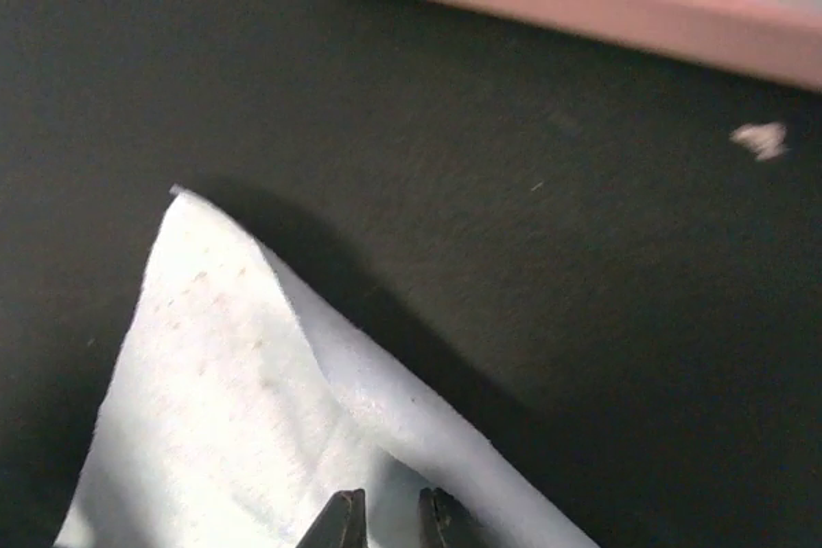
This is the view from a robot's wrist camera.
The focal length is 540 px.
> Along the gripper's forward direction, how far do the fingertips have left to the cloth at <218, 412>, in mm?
Still 23 mm.
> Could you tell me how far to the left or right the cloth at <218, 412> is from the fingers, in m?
About 0.04 m left.
